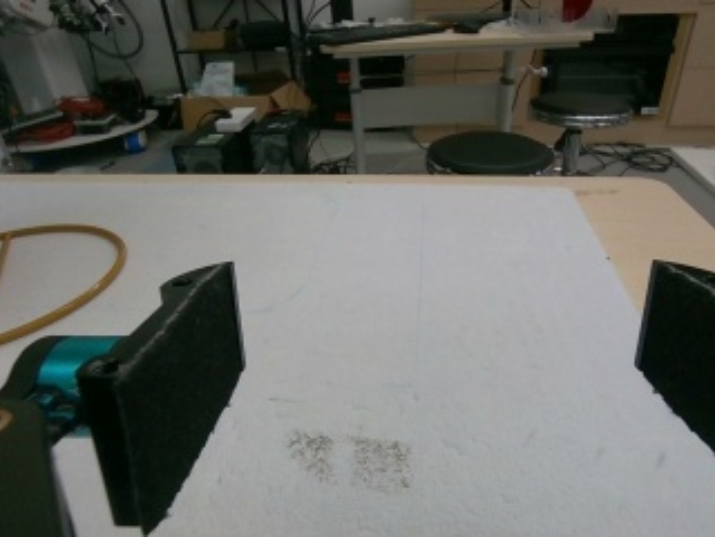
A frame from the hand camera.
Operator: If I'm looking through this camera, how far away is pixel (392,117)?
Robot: ~1.875 metres.
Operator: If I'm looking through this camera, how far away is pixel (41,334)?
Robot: ~0.281 metres.
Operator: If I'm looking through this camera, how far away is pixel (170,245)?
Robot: ~0.367 metres.
